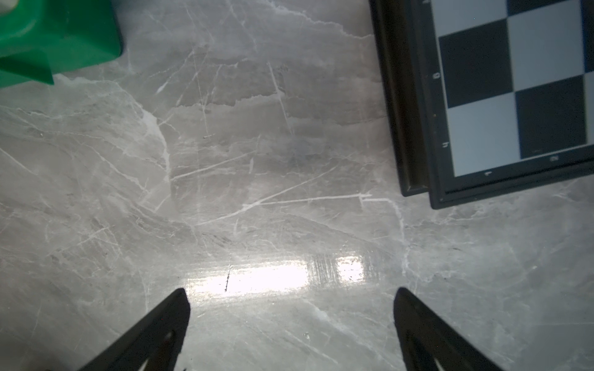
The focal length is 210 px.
Query: What's the left-right separation from the fingertips to the chequered board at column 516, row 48, in cm?
Result: 11.8cm right
Query: From the tips of the fingers, how far forward along the approach axis is the chequered board, in cm?
Result: ~6.6cm
Query: Find the gripper-frame vertical offset from the pointing axis to the chequered board. Measure in cm.
Result: 9.8cm up
